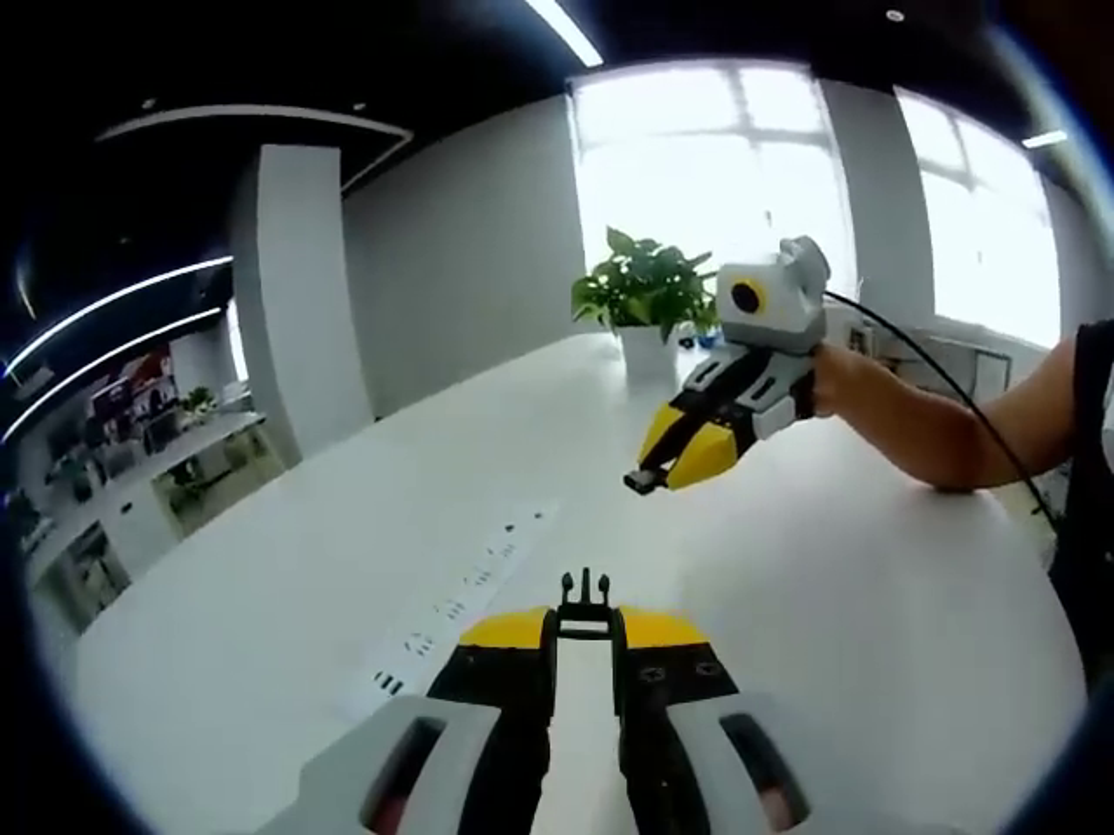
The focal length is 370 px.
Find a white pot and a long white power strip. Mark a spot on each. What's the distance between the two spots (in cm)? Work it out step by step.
White pot: at (651, 357), depth ≈ 84.3 cm
Long white power strip: at (395, 668), depth ≈ 20.9 cm
Difference across the image ≈ 47.7 cm
Depth difference = 84.3 − 20.9 = 63.4 cm
Straight-line distance = √(difference across the image² + depth difference²) = √(47.7² + 63.4²) = 79.3 cm
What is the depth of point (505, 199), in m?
2.130
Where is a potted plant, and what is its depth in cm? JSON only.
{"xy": [648, 294], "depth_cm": 76.6}
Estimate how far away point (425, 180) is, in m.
2.207
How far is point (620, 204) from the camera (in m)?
2.027
